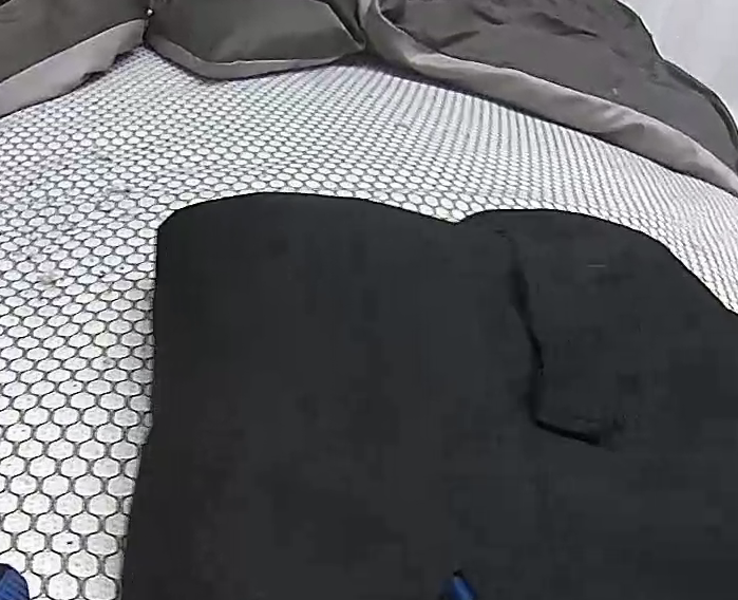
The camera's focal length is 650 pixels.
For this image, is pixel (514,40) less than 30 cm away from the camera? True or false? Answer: false
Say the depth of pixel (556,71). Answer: 63.1 cm
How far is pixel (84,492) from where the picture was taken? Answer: 17.9 cm
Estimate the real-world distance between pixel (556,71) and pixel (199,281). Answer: 53.4 cm
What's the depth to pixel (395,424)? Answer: 19.7 cm
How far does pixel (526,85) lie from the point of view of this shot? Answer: 60.9 cm
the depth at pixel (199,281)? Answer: 22.9 cm
